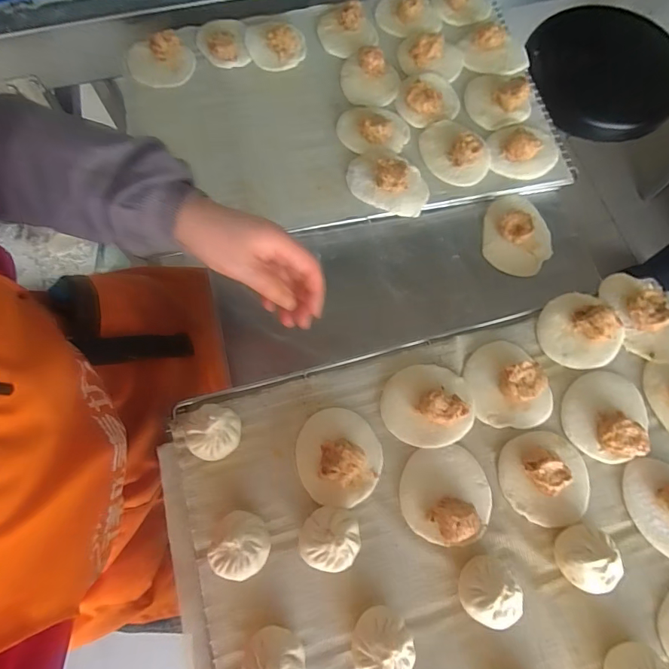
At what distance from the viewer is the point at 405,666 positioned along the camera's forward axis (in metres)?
0.356

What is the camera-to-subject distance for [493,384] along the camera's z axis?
46.4cm

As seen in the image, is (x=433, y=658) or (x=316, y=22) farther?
(x=316, y=22)

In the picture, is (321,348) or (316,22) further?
(316,22)

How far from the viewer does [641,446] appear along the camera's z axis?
42.8cm

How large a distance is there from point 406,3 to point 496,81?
0.181 metres

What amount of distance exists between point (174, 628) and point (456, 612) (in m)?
0.368

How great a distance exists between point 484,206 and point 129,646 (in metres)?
1.522

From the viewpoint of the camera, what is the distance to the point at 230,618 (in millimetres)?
391

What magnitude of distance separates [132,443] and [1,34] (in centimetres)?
69.2

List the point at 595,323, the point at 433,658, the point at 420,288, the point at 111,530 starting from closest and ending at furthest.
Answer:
1. the point at 111,530
2. the point at 433,658
3. the point at 595,323
4. the point at 420,288

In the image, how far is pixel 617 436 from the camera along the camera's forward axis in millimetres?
427

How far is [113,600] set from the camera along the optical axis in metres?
0.459

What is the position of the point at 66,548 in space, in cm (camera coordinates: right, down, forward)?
(-17.6, 14.1, 27.3)

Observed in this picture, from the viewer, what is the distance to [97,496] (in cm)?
30.6

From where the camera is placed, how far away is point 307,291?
0.379m

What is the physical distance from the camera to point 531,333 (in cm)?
49.4

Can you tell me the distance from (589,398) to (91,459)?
1.589 ft

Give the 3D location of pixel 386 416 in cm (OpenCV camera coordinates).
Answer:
(5.5, 8.9, 45.5)

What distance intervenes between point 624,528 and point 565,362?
0.173 m

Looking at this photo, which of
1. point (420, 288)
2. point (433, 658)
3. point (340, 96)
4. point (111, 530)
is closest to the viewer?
point (111, 530)

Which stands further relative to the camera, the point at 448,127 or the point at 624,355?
the point at 448,127

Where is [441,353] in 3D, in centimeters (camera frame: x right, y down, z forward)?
(12.1, 2.2, 47.8)
